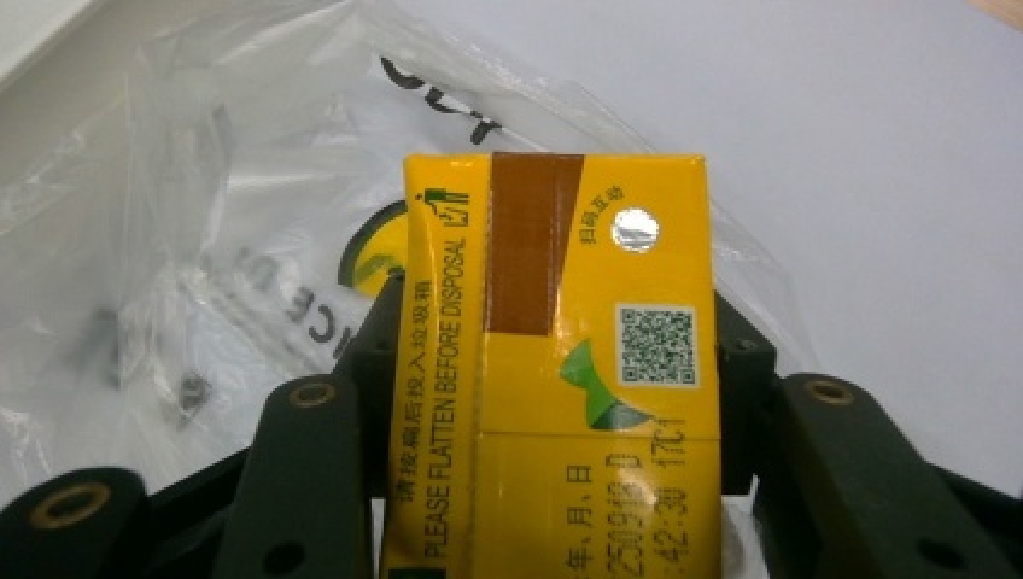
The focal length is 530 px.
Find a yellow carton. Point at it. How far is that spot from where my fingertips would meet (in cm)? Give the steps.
Where the fingertips would meet: at (551, 329), depth ≈ 11.2 cm
Yellow carton: at (556, 440), depth ≈ 7.3 cm
Forward = object depth - fingertip depth = 7.3 - 11.2 = -3.9 cm
Right of the fingertips ≈ -0.2 cm
Down from the fingertips ≈ 1.3 cm
Distance = √(forward² + right² + down²) = √((-3.9)² + (-0.2)² + 1.3²) = 4.1 cm
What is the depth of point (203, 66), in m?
0.16
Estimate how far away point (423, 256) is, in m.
0.08
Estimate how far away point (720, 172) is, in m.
0.23
